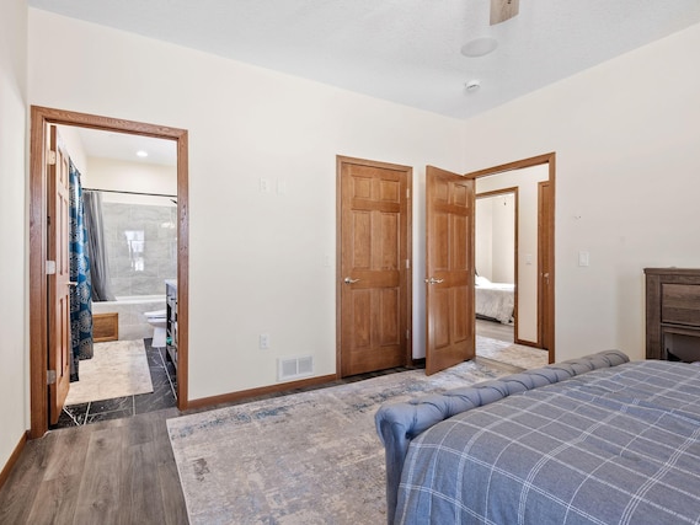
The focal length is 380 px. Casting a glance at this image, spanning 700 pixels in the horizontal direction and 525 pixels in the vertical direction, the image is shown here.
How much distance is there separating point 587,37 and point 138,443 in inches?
155

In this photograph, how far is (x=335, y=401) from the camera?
2931mm

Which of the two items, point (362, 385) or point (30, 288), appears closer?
point (30, 288)

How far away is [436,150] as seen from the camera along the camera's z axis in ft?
13.5

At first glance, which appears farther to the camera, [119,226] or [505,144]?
[119,226]

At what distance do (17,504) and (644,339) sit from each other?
384 cm

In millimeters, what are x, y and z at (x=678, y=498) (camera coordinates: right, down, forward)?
(587, 424, 715)

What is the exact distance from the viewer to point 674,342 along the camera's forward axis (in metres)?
2.52

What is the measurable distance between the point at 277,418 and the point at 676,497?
227 centimetres

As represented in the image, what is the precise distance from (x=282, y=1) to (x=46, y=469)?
2.92m

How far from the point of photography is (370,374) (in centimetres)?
364

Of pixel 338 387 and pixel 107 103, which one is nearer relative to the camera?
pixel 107 103

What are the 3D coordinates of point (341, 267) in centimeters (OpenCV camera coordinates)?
(-8, 5, 347)

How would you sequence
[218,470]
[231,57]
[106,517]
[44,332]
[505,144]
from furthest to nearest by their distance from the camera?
1. [505,144]
2. [231,57]
3. [44,332]
4. [218,470]
5. [106,517]

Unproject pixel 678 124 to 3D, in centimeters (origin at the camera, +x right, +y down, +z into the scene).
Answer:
(223, -94, 271)

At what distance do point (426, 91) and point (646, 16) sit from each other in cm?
157

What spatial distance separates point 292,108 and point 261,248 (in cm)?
122

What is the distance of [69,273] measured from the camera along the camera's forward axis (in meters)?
3.19

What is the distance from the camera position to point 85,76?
243 cm

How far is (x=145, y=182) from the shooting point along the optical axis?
19.0ft

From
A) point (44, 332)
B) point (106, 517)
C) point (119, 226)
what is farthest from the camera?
point (119, 226)

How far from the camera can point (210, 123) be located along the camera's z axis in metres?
2.86

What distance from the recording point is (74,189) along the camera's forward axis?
341 cm
